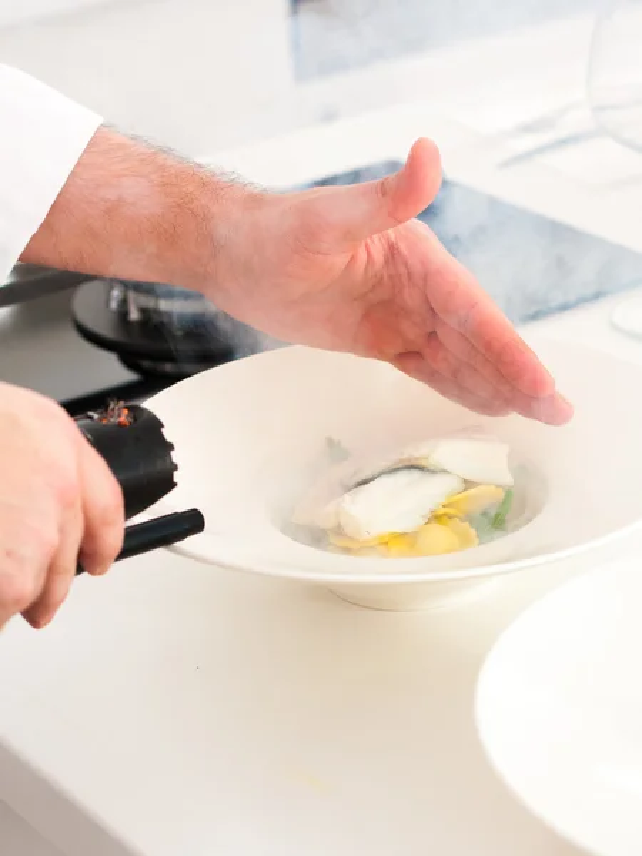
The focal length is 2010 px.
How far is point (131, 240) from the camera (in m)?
1.143
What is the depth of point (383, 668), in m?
0.965
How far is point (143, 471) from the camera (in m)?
0.886
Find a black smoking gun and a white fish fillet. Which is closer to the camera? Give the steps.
Black smoking gun: pixel (140, 474), depth ≈ 88.6 cm
White fish fillet: pixel (427, 457), depth ≈ 102.5 cm
Compare the depths: 88.6 < 102.5
Answer: black smoking gun
